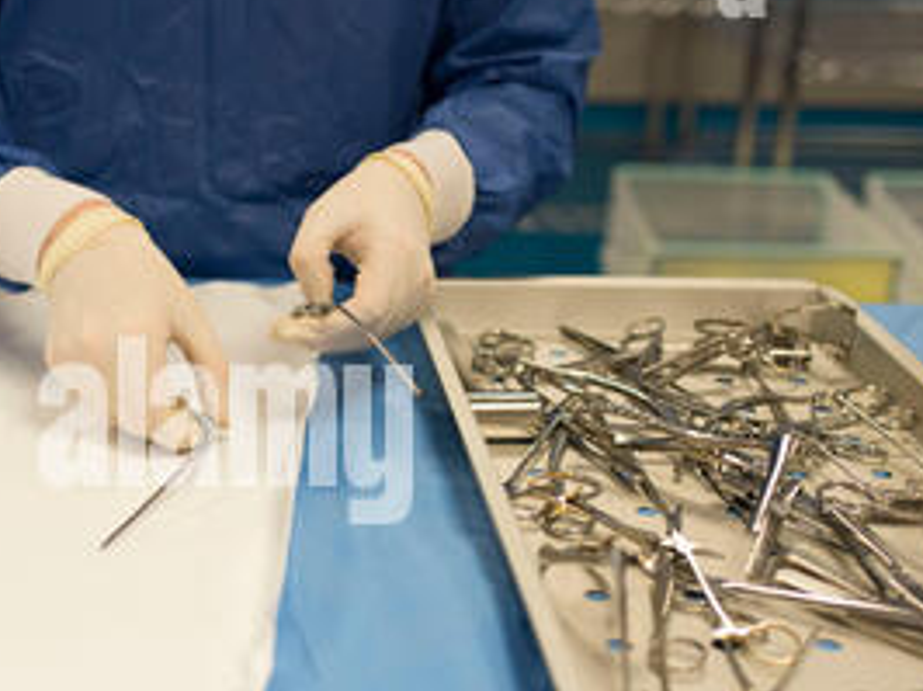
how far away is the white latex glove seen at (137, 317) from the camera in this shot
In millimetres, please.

1443 millimetres from the camera.

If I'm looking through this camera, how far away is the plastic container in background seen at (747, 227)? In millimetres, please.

It's roughly 2729 millimetres from the lens.

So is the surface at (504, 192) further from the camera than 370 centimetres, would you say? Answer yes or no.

no

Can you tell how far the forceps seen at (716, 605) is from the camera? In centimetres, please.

Around 123.1 centimetres.

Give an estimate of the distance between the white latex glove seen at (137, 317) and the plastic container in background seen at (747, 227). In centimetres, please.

About 150.4 centimetres.

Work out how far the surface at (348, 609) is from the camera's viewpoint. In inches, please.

50.6 inches, roughly.

